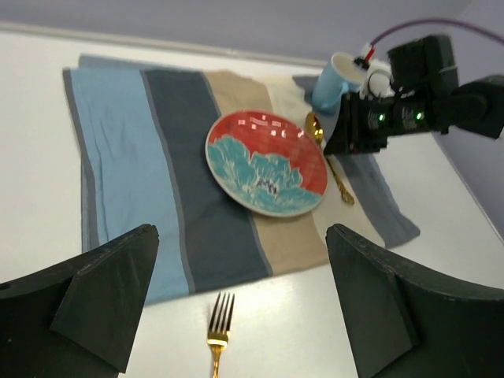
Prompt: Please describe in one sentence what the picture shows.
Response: The picture shows a white table with a striped cloth, a red and teal plate, a light blue mug and gold-coloured cutlery, with a black robotic gripper reaching in from the right.

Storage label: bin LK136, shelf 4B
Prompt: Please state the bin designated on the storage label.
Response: Bin LK136

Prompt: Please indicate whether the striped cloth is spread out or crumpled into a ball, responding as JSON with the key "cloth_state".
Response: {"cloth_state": "spread out"}

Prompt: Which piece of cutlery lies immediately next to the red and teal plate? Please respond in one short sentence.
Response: A gold-coloured spoon lies next to the plate.

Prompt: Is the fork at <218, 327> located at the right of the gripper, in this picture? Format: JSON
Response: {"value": false}

